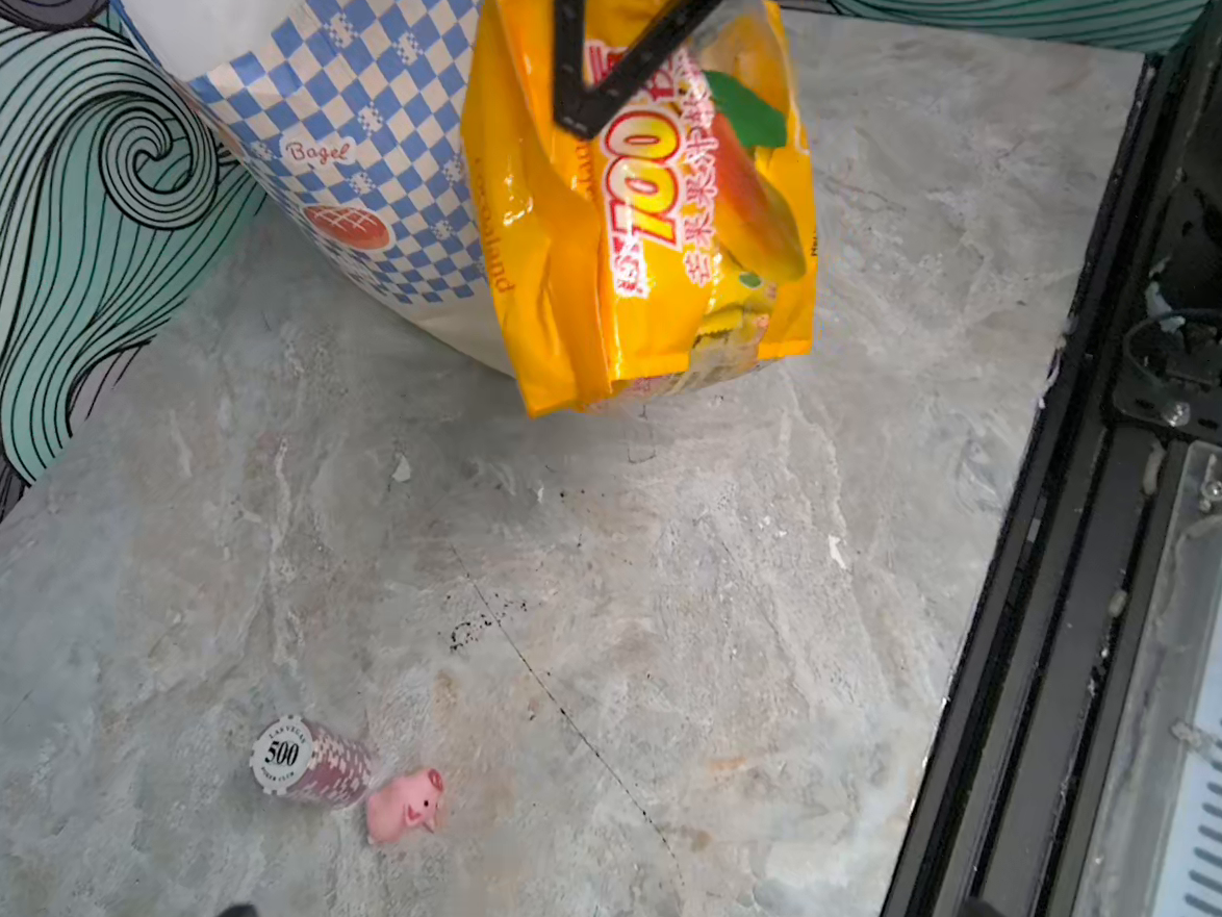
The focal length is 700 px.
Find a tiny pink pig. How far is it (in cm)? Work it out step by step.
Location: (406, 806)
Opposite edges: (366, 815), (442, 797)
Span in the image = √((442 - 366)² + (815 - 797)²) = 78 px
True span ≈ 4.4 cm
Depth = focal length · true span / span in the image = 700 · 4.4 / 78 = 39.5 cm
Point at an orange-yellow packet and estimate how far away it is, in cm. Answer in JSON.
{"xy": [650, 242], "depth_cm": 23.7}
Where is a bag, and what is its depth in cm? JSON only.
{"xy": [316, 51], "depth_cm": 33.2}
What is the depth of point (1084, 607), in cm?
40.6
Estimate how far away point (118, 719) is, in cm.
48.8
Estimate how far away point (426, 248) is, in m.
0.429
